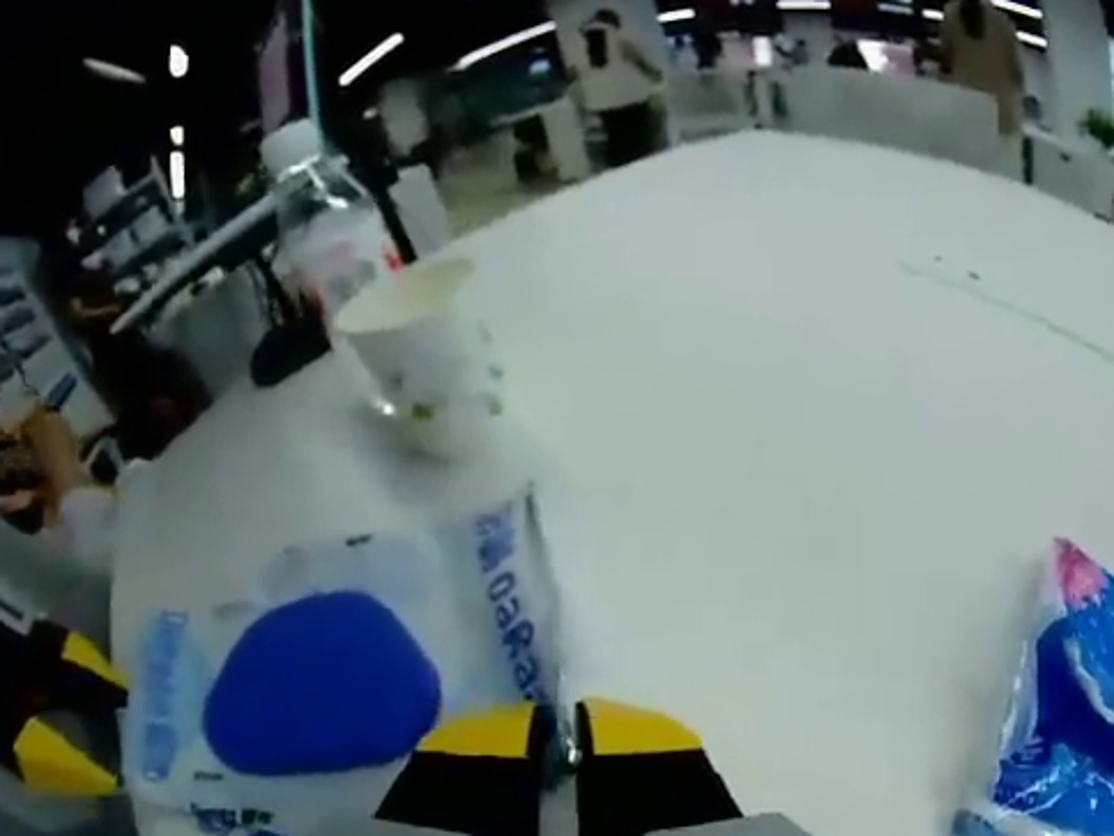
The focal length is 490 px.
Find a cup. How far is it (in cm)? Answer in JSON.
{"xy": [415, 337], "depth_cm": 17.2}
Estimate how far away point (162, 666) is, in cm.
16.2
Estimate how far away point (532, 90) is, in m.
3.11
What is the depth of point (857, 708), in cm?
10.6
